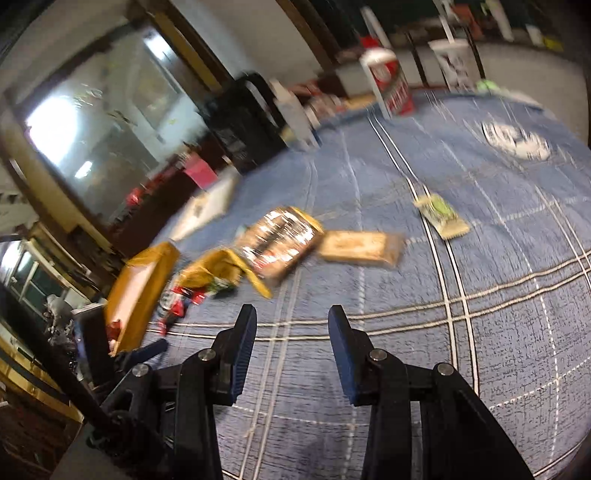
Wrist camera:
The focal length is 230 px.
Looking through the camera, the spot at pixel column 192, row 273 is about 28.6 cm away.
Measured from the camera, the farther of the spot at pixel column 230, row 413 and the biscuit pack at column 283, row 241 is the biscuit pack at column 283, row 241.
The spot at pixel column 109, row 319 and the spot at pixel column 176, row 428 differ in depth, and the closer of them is the spot at pixel column 176, row 428.
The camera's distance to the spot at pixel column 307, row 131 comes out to 44.7 cm.
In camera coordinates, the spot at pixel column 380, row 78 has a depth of 33.4 cm.
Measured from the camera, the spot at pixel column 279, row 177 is 45.5 cm away.
